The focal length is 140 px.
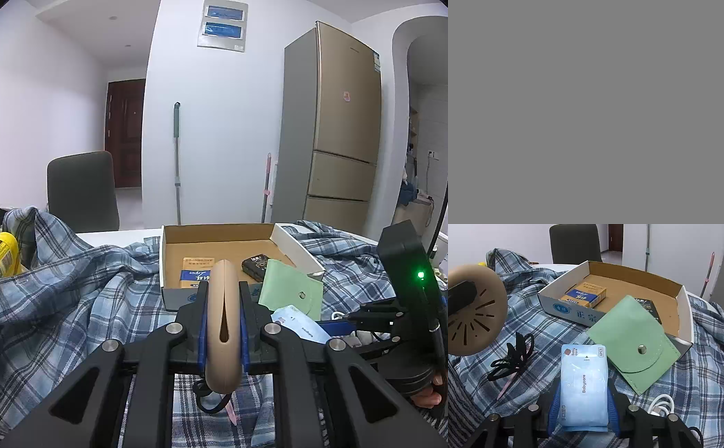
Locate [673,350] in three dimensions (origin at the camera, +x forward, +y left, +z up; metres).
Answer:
(0.133, -0.099, -0.015)

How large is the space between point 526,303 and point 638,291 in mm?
239

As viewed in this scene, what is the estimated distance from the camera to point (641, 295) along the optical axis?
0.26 m

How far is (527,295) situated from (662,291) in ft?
0.96

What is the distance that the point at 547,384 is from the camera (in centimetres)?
14.5

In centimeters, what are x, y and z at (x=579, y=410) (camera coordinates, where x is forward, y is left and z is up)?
(9.5, 0.5, -5.7)

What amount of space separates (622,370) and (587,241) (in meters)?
1.01

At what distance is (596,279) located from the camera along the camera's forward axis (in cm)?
31.5

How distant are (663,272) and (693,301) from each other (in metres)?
1.03

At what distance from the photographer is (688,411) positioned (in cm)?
10.7

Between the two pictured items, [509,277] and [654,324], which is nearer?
[654,324]

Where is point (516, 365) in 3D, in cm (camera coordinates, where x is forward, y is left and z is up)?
(15.5, 8.8, -3.7)

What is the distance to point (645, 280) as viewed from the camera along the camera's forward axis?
0.28m

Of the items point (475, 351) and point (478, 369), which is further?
point (478, 369)

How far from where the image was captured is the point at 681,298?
9.02 inches

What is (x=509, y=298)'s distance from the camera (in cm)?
25.5

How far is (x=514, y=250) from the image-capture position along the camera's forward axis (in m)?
1.34

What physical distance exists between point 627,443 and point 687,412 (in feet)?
0.28

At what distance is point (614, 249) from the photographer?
338.9cm

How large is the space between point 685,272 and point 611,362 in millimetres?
1306

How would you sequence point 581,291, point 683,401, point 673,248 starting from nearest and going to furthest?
point 683,401 → point 581,291 → point 673,248

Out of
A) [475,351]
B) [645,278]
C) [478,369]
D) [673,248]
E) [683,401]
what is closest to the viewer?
[475,351]

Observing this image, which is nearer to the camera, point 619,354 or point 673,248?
point 619,354
